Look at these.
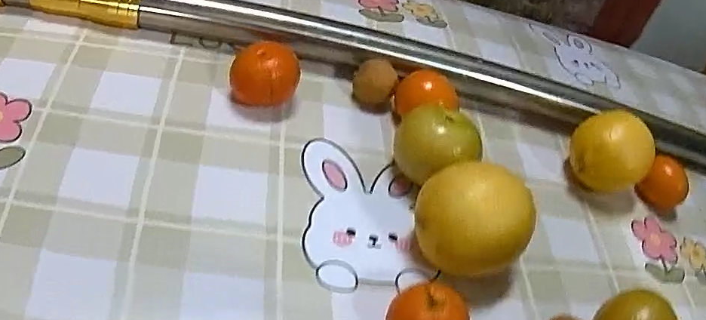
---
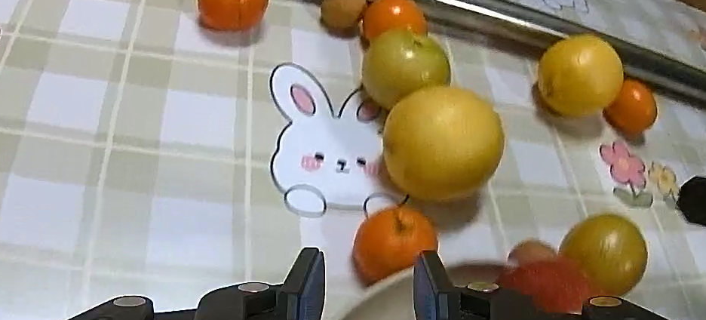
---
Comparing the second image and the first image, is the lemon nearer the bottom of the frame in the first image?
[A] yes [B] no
A
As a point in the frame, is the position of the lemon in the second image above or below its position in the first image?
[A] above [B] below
A
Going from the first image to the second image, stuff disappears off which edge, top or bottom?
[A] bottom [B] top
B
